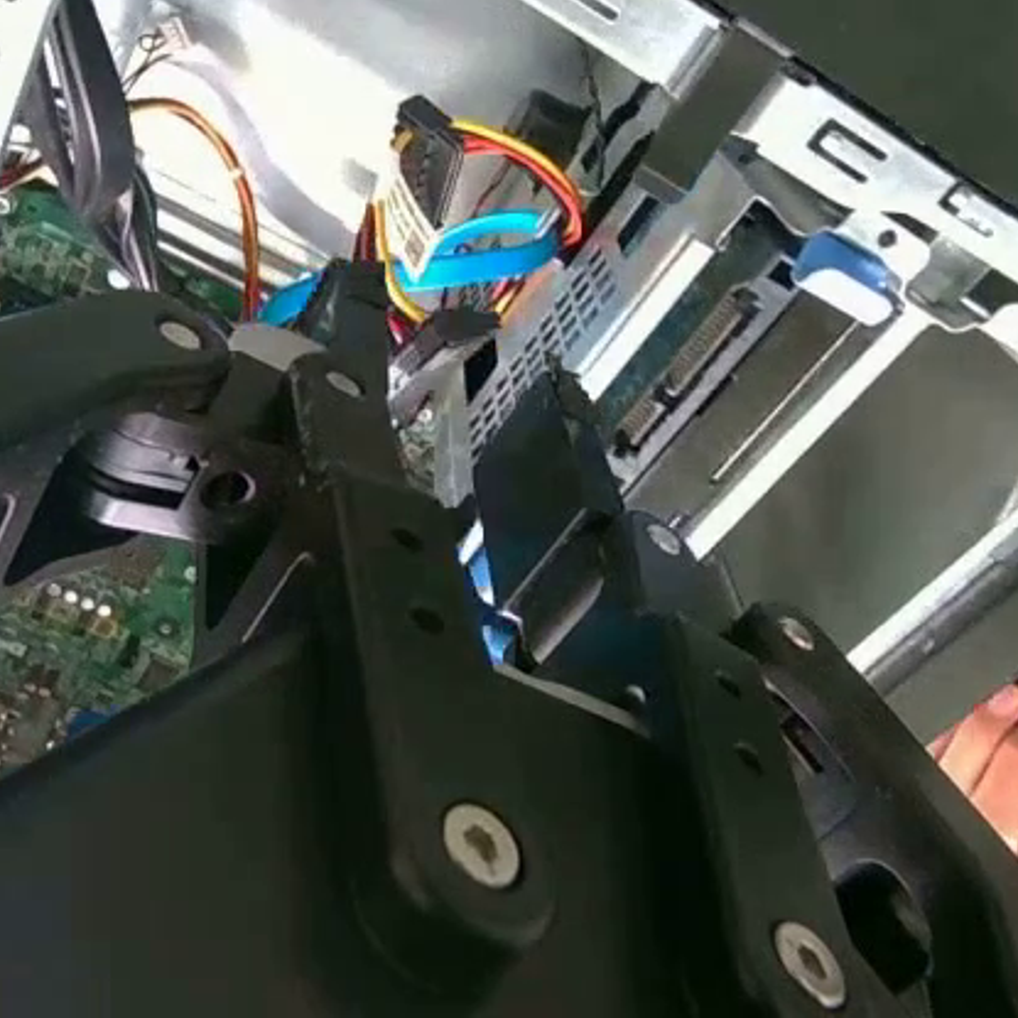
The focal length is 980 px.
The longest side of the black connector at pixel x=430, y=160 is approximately 2.5 centimetres.
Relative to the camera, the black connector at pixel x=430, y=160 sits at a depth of 19.2 centimetres.
